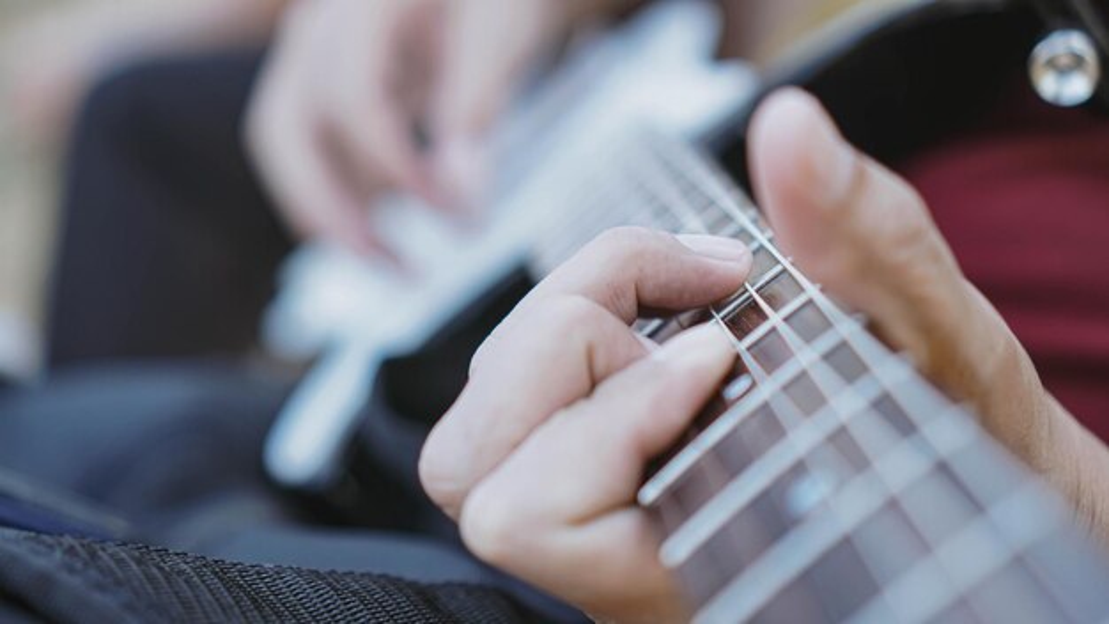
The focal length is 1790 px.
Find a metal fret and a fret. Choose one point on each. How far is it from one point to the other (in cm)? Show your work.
Metal fret: pixel (736, 419), depth ~ 31.4 cm
Fret: pixel (759, 470), depth ~ 30.3 cm
Gap in the image plane ~ 0.8 cm
Depth gap = 31.4 - 30.3 = 1.1 cm
Total distance = sqrt(gap in the image plane**2 + depth gap**2) = sqrt(0.8**2 + 1.1**2) = 1.4 cm
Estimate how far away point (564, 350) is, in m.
0.316
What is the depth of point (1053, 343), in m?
0.465
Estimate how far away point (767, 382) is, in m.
0.316
